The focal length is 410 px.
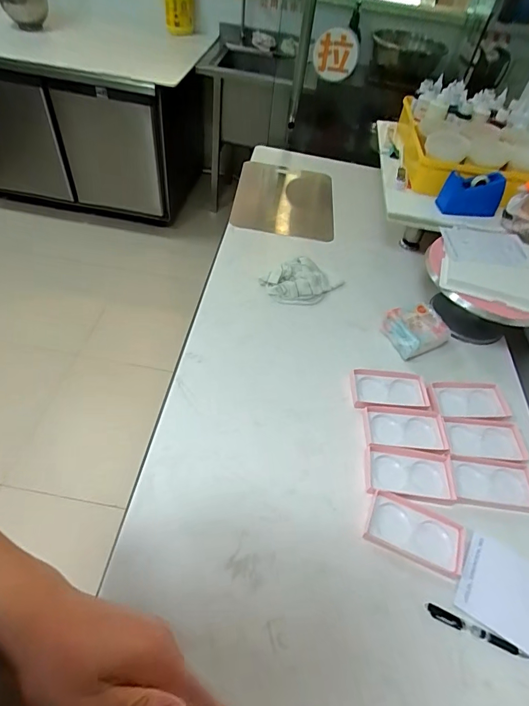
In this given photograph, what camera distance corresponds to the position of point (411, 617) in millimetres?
582

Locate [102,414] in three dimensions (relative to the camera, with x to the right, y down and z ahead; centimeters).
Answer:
(-82.1, 31.4, 208.4)

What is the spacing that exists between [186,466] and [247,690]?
12.49 inches

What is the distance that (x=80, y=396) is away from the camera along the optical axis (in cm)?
214.6

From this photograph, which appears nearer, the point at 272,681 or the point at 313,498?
the point at 272,681

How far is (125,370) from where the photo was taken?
80.93 inches

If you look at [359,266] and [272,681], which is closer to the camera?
[272,681]

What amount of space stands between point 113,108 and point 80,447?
5.557ft

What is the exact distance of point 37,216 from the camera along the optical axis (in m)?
2.491

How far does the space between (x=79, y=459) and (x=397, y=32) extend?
2.850m

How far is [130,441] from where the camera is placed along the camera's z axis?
2031 mm

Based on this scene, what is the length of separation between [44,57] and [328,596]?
261.6cm

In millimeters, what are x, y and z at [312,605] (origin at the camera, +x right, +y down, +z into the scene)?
(67, 355, 578)

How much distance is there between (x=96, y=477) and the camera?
2066 millimetres

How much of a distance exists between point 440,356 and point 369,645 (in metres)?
0.587

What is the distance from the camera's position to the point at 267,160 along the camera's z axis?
5.219 feet

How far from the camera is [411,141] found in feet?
3.781

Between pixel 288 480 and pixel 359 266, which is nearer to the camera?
pixel 288 480

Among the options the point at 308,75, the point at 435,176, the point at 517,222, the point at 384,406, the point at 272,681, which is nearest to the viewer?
the point at 272,681

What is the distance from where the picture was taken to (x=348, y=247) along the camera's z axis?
3.847ft

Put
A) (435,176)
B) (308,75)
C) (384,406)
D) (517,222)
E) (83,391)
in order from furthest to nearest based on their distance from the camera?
1. (83,391)
2. (308,75)
3. (435,176)
4. (517,222)
5. (384,406)

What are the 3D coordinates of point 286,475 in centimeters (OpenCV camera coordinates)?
(3.7, 20.7, 69.9)

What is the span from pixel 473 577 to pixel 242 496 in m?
0.370
